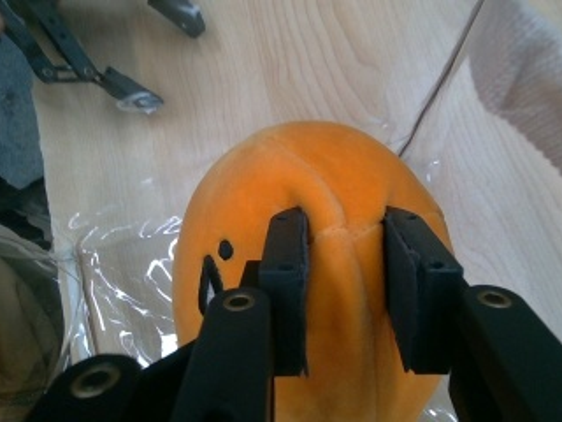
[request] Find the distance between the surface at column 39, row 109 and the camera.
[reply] Around 30.5 centimetres.
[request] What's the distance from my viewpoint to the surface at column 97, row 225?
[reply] Around 28.0 centimetres.
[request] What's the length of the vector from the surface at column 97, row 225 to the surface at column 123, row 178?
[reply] Around 3.8 centimetres.
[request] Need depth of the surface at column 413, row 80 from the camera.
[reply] Around 27.4 centimetres.
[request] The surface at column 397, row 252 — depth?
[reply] Around 8.4 centimetres.
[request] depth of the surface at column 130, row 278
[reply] Around 26.8 centimetres.
